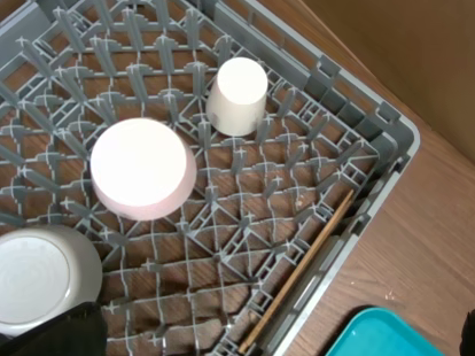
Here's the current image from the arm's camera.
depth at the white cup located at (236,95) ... 41.7 centimetres.
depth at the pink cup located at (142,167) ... 39.9 centimetres.
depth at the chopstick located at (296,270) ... 48.0 centimetres.
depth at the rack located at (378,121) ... 49.5 centimetres.
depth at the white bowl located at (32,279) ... 35.1 centimetres.
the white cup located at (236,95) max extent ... 10.1 centimetres.
